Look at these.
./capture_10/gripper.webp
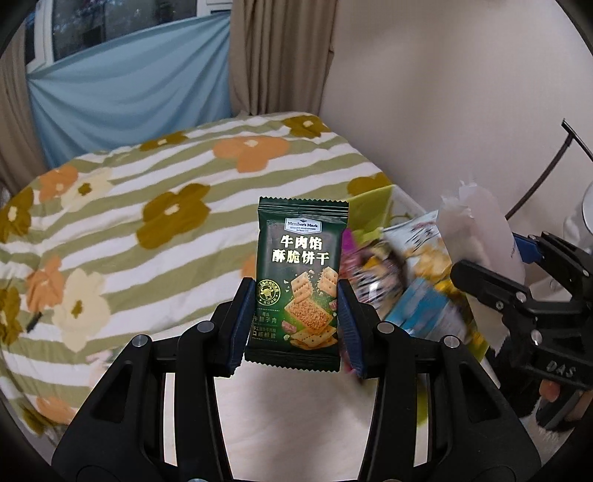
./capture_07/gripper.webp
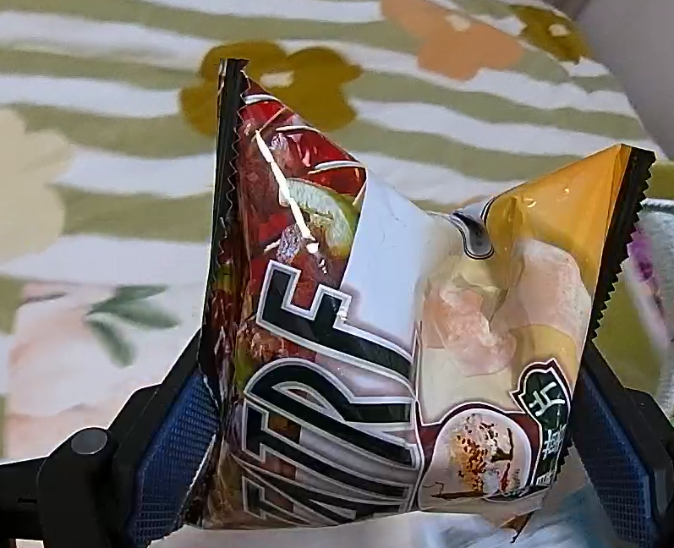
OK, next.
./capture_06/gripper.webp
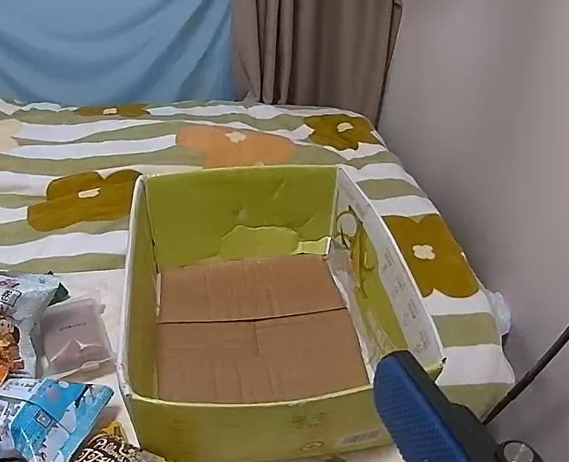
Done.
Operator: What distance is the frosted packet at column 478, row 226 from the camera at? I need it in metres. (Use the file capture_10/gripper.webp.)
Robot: 0.122 m
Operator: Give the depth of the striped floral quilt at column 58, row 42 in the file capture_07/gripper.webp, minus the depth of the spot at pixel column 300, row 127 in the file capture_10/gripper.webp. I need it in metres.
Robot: -0.439 m
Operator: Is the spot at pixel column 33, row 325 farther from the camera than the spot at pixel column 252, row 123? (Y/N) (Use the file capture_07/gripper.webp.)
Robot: Y
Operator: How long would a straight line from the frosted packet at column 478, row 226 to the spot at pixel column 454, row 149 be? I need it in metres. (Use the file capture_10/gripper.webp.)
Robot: 0.855 m
